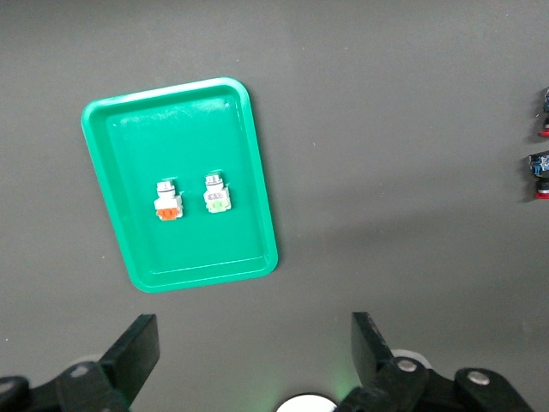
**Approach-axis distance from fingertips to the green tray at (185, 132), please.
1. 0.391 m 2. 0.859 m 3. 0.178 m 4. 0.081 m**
1

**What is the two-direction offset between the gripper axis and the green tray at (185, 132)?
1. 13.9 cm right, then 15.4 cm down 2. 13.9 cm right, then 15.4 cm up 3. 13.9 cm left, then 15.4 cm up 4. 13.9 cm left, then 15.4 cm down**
3

